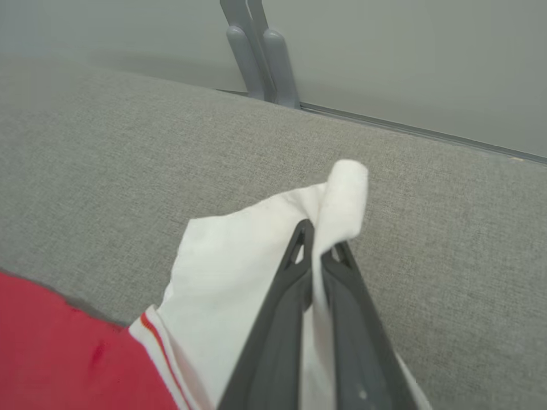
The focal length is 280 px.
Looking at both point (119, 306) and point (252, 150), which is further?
point (252, 150)

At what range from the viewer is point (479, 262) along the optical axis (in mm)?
153

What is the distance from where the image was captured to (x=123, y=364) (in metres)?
0.16

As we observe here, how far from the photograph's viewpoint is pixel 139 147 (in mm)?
243

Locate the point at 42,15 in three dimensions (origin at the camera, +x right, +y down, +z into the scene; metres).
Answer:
(-0.527, -0.433, 0.663)

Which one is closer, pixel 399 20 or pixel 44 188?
pixel 44 188

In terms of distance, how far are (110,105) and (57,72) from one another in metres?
0.12

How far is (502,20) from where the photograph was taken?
29.5cm

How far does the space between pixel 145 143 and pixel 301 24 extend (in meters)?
0.33

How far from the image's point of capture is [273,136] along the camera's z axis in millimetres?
231

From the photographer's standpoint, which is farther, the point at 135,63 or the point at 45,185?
the point at 135,63

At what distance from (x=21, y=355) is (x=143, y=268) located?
3.47 inches

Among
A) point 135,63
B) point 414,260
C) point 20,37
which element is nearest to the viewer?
point 414,260

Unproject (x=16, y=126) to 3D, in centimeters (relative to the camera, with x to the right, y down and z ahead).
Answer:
(-25.0, -7.6, 28.9)

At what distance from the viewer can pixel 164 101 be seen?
0.27 meters

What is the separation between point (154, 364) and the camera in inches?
6.16

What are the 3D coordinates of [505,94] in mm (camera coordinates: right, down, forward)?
(339, -162, 370)

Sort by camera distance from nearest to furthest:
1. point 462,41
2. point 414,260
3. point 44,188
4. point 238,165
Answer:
point 414,260
point 238,165
point 44,188
point 462,41

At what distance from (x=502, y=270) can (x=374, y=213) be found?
8.0 centimetres

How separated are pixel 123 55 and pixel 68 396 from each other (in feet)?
2.40

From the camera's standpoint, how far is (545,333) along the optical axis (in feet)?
0.42

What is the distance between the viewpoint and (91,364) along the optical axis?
16.7cm

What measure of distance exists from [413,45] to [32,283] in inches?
19.23
